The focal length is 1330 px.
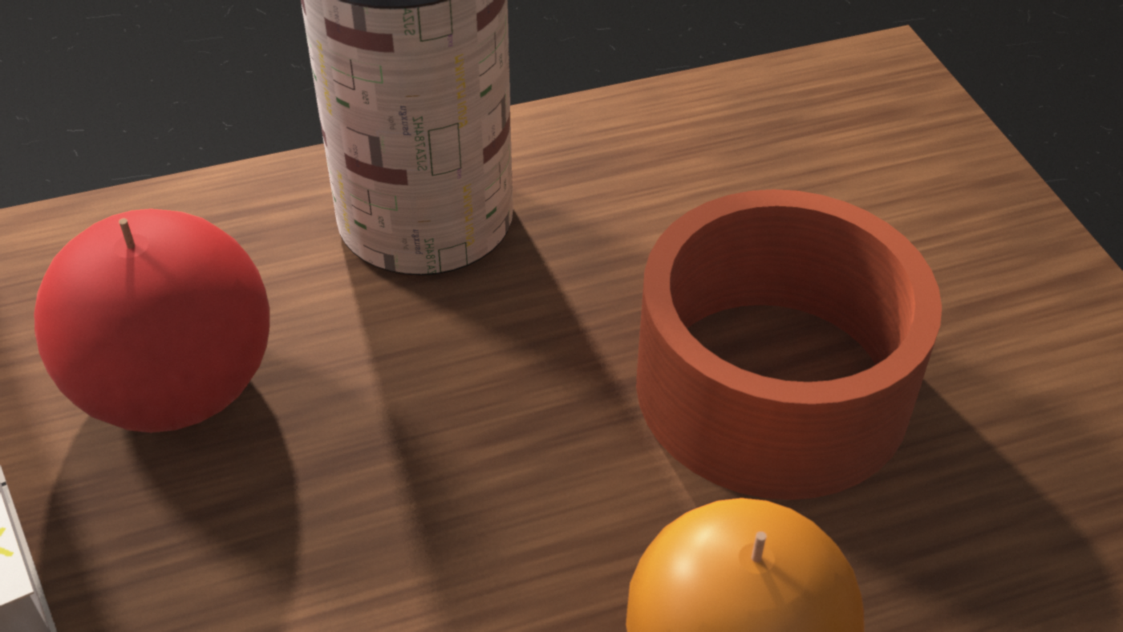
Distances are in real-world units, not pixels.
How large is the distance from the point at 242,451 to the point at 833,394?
0.188 m

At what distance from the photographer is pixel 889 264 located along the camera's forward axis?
42.8 centimetres

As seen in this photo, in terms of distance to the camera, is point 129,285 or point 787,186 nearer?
point 129,285

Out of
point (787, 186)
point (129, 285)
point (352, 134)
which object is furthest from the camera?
point (787, 186)

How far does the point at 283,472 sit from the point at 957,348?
233mm

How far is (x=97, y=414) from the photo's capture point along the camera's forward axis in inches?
15.99

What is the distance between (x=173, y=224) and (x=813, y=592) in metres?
0.221

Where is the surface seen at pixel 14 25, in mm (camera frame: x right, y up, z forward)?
(-725, 385, 1755)

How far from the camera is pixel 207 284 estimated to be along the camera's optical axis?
39.8 centimetres

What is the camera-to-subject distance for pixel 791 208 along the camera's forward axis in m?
0.439

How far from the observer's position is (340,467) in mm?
424

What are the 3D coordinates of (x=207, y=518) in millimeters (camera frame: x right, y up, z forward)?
(-110, -63, 411)

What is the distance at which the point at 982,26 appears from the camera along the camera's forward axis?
1768mm

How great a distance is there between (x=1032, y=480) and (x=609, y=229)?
0.575 feet

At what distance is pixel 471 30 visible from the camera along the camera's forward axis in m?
0.411

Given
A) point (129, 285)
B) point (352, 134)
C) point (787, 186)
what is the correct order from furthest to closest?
1. point (787, 186)
2. point (352, 134)
3. point (129, 285)

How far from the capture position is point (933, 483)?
422mm

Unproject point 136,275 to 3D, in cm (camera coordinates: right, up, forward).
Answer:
(-12.6, 1.2, 39.2)

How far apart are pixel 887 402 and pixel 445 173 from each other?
0.163m

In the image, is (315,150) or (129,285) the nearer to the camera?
(129,285)

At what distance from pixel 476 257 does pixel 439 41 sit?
98mm

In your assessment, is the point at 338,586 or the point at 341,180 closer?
the point at 338,586

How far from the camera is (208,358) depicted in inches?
15.69
